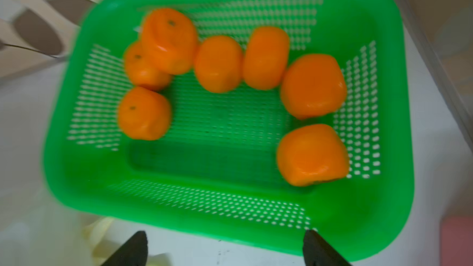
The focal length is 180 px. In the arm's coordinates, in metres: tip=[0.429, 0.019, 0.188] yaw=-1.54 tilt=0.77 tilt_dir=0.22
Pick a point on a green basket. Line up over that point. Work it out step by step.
Green basket: at (225, 199)
Where the gripper would land: (238, 223)
Error right in the picture ~ -0.020 m
Error up in the picture ~ 0.019 m
Picture right, in the arm's axes = (cos(yaw), sin(yaw)) = (cos(-1.54), sin(-1.54)) = (0.031, -1.000)
Picture up, in the arm's axes = (-sin(yaw), cos(yaw)) = (1.000, 0.031)
Move = error right * picture right + error up * picture up = -0.020 * (0.031, -1.000) + 0.019 * (1.000, 0.031) = (0.018, 0.021) m
New position = tip + move = (0.429, 0.019) + (0.018, 0.021) = (0.447, 0.040) m
Distance to move = sqrt(0.018**2 + 0.021**2) = 0.028 m
Lined up before the move (within 0.02 m)? 0.028 >= 0.02, so no
